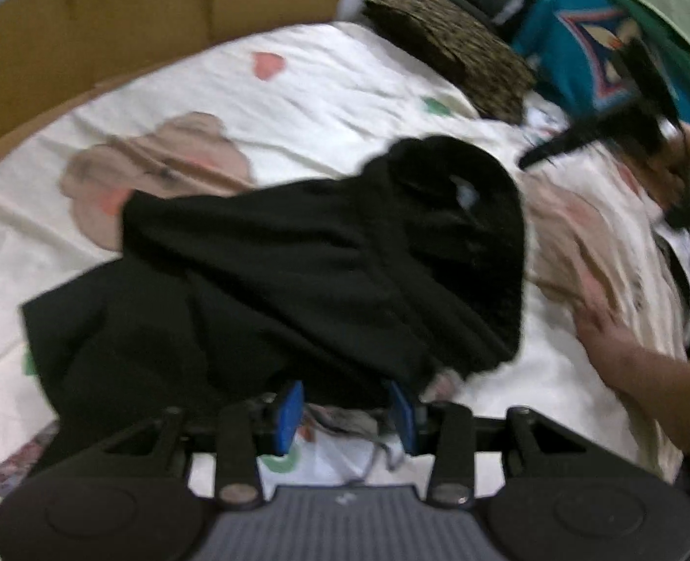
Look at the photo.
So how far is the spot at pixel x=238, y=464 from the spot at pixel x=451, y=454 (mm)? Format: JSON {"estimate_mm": 46}
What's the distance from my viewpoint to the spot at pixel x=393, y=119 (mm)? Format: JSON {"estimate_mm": 407}
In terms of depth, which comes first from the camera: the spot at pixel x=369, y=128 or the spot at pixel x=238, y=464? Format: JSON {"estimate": "spot at pixel x=238, y=464"}
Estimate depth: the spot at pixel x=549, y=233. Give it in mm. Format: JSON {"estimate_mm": 377}
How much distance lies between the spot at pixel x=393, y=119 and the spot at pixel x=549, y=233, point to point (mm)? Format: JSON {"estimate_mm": 224}
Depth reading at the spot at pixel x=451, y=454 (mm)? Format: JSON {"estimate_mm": 72}
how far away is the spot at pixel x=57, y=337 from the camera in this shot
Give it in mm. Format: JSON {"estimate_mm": 171}
